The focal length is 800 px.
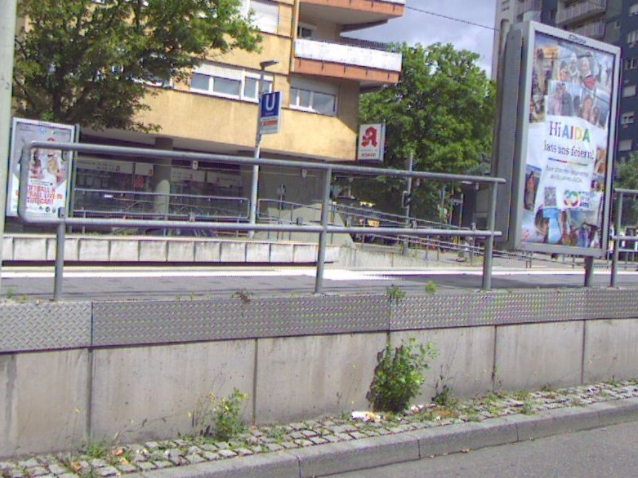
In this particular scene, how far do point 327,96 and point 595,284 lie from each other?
2912 cm

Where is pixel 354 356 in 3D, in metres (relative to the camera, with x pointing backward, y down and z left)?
(-5.95, 0.82, -0.23)

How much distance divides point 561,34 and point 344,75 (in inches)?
1097

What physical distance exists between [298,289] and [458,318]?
5.16ft

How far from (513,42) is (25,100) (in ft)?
74.4

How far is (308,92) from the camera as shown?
3398cm

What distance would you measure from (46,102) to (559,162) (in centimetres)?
2224

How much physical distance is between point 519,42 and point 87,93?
61.8 ft

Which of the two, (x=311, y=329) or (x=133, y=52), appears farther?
(x=133, y=52)

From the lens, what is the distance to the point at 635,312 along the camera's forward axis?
8.28 meters

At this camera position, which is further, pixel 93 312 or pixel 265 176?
pixel 265 176

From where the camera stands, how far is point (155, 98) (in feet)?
96.6

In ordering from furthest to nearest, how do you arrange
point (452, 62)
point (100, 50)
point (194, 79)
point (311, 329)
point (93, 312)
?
point (452, 62), point (194, 79), point (100, 50), point (311, 329), point (93, 312)

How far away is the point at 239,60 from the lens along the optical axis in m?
31.7

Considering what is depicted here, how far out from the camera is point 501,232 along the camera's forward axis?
23.4ft

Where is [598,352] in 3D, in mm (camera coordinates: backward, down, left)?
(-7921, 994, -2495)

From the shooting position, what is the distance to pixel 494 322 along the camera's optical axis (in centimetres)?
692

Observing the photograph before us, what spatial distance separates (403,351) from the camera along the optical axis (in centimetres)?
620

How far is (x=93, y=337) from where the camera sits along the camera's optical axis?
4574mm

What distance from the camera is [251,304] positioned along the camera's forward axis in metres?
5.31

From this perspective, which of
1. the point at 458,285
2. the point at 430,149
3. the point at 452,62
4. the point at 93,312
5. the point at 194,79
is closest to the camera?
the point at 93,312

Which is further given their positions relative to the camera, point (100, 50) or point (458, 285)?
point (100, 50)

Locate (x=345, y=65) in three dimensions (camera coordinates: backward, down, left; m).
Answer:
(-33.94, -6.95, -0.97)
